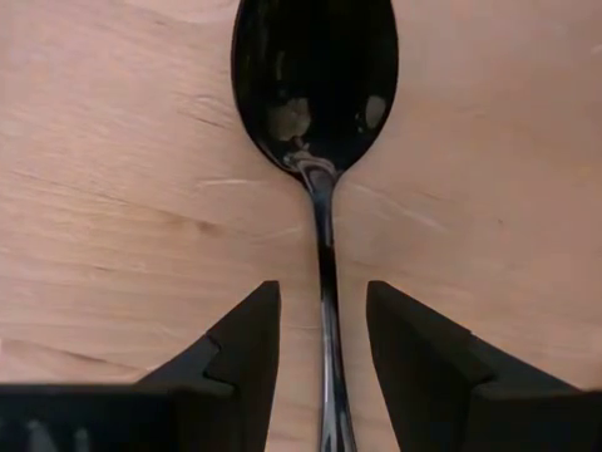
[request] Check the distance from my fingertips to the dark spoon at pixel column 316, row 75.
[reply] approx. 5.7 centimetres
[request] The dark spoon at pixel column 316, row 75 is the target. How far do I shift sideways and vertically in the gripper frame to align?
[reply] 0.4 centimetres to the left; 5.5 centimetres up
